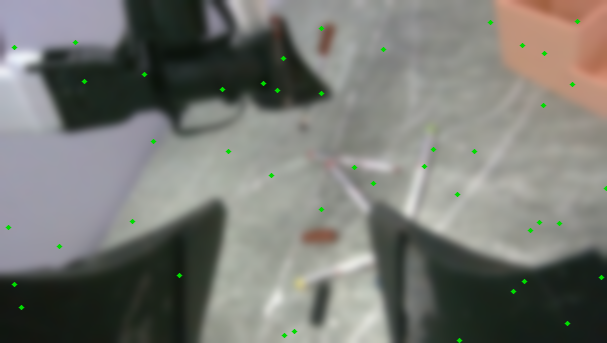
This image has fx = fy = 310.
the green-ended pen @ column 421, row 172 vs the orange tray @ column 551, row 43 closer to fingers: the green-ended pen
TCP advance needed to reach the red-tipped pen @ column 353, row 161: 18 cm
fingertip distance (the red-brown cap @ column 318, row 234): 22 cm
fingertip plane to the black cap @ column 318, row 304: 2 cm
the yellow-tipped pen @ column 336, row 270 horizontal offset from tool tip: right: 3 cm
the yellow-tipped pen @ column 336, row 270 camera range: 33 cm
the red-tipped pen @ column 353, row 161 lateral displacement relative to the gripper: right: 6 cm
